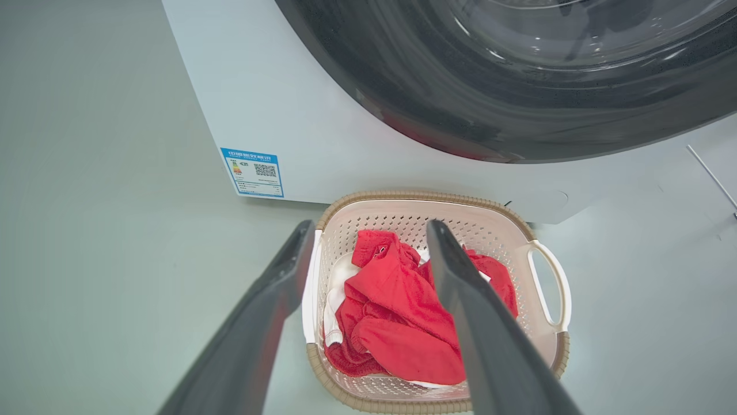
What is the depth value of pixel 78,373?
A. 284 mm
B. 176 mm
A.
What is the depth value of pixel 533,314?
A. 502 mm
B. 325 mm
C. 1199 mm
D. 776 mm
B.
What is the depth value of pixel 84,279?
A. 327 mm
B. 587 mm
A.
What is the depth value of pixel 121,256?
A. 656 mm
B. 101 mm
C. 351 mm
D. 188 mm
C.
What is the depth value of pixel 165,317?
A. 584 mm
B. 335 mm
B.
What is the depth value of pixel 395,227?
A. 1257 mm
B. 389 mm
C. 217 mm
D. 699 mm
B.
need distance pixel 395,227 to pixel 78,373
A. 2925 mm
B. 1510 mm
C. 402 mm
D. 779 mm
C.
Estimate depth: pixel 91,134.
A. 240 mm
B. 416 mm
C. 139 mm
B.
